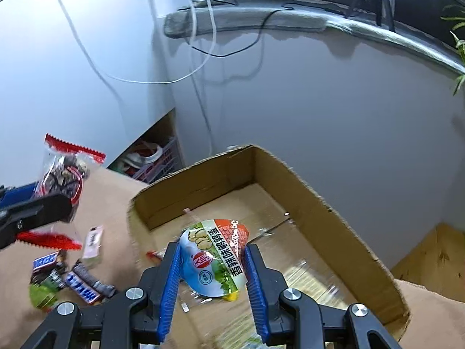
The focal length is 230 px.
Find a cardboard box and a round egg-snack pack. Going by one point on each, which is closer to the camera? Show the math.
Cardboard box: at (247, 185), depth ≈ 30.3 cm
Round egg-snack pack: at (211, 245), depth ≈ 11.7 cm
Comparison: 11.7 < 30.3
Closer: round egg-snack pack
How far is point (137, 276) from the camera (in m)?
0.242
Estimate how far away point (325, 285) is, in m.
0.166
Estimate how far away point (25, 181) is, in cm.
37.9
